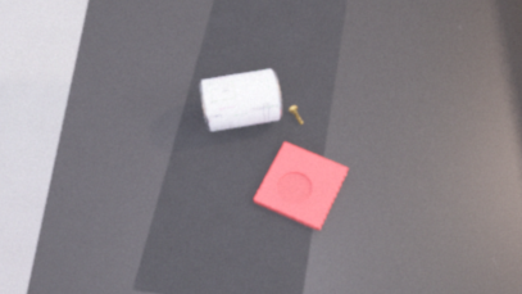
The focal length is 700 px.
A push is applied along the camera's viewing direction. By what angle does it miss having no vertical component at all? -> 61°.
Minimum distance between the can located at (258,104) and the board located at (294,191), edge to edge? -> 0.03 m.
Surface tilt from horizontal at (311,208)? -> 1°.
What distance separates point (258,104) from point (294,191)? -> 0.13 m.
